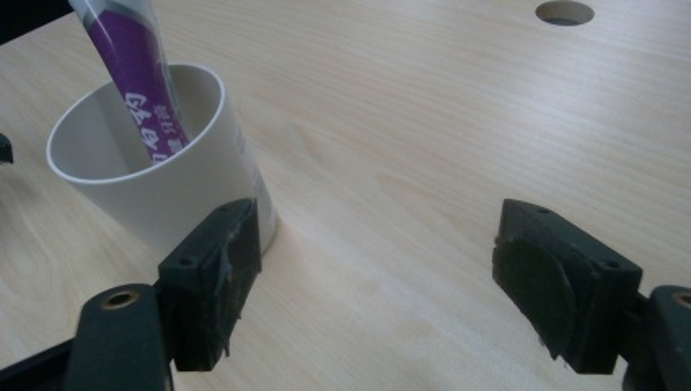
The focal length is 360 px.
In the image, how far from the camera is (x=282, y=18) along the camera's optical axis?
0.395 m

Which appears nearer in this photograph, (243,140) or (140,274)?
(243,140)

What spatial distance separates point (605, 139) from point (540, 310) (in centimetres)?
21.4

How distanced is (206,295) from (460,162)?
0.205 metres

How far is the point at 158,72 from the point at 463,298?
179 millimetres

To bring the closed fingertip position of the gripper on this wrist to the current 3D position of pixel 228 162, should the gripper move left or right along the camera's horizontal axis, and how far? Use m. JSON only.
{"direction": "left", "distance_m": 0.060}

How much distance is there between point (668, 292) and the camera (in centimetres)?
6.3

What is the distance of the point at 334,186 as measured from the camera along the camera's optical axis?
0.784 ft

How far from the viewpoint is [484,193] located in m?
0.221

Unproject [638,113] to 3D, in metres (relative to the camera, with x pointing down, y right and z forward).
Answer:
(-0.058, 0.206, 0.247)

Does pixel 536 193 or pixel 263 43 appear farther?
pixel 263 43

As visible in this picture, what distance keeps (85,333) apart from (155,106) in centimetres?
11.7

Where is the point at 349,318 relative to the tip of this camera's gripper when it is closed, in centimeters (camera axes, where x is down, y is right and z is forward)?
(5.8, -0.6, 7.3)

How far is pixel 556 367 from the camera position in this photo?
16.0cm

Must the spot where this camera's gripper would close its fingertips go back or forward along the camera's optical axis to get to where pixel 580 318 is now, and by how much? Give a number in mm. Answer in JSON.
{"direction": "back", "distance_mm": 43}

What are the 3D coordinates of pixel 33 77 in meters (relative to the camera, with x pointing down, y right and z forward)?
(-0.128, -0.338, 0.383)

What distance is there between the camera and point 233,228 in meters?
0.082

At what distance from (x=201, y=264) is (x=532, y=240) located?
0.073 metres

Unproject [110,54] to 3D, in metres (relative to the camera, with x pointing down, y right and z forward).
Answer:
(-0.056, -0.093, 0.139)

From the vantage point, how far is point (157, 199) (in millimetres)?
140

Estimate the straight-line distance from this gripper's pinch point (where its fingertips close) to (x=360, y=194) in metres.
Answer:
0.121

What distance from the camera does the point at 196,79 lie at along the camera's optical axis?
0.172 meters

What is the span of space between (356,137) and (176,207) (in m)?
0.150

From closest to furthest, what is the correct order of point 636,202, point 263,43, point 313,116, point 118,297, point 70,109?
point 118,297
point 70,109
point 636,202
point 313,116
point 263,43

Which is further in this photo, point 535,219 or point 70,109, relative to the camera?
point 70,109

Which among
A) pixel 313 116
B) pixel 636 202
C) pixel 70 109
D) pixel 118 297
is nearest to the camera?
pixel 118 297

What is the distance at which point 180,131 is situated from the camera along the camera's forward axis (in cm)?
16.1
